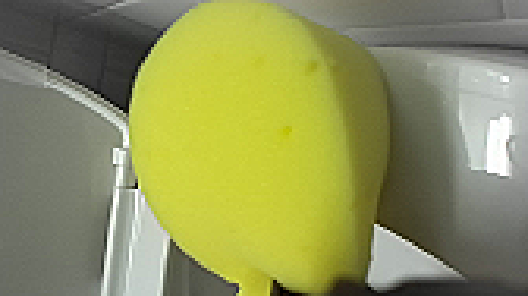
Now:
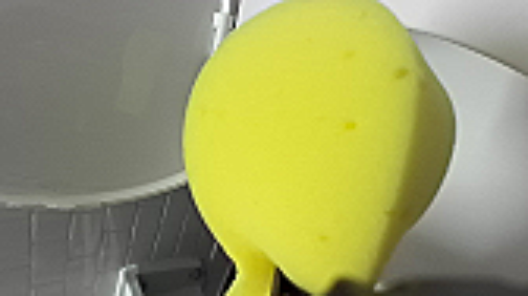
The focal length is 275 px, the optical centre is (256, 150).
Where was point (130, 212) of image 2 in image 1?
out of view
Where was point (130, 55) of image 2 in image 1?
out of view
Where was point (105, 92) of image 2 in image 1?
out of view
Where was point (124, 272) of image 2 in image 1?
out of view
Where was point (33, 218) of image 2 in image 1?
out of view
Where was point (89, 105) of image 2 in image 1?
out of view
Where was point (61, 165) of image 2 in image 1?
out of view
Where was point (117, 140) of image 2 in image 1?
out of view
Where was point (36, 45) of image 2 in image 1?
out of view
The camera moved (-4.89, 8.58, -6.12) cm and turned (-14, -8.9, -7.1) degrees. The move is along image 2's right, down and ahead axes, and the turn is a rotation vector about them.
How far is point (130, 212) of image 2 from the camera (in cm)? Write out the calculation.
Match in image 1: out of view, so can't triangulate
Depth ≈ 78.3 cm
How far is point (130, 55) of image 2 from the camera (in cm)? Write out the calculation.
Match in image 1: out of view, so can't triangulate
Depth ≈ 36.1 cm
